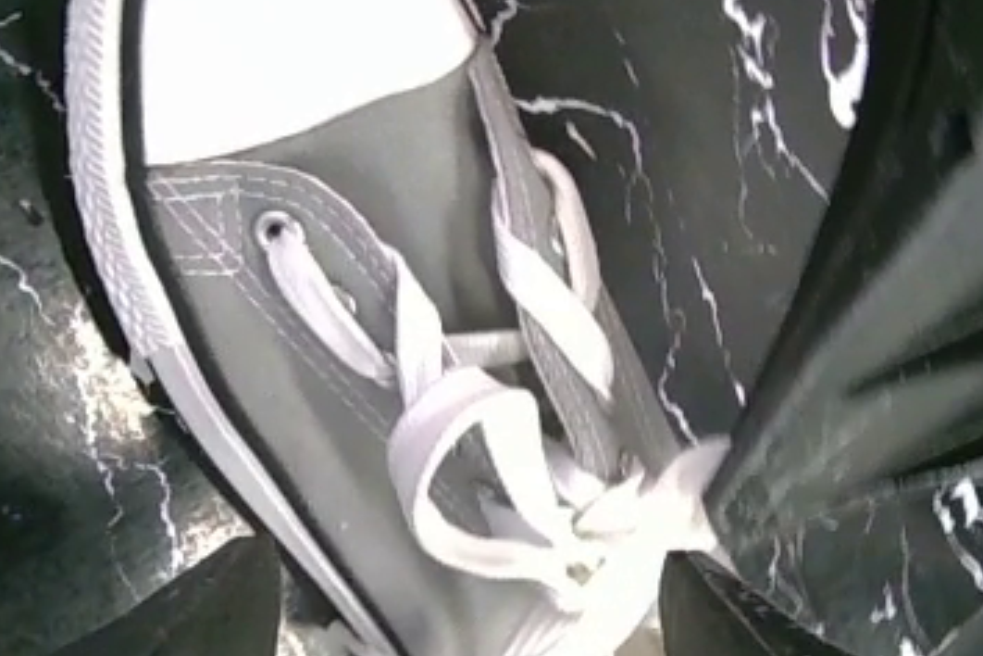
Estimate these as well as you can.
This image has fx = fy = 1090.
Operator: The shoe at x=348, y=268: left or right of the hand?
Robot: left
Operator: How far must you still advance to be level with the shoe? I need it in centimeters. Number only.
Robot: 6.7
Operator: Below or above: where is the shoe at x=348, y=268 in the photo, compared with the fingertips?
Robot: above
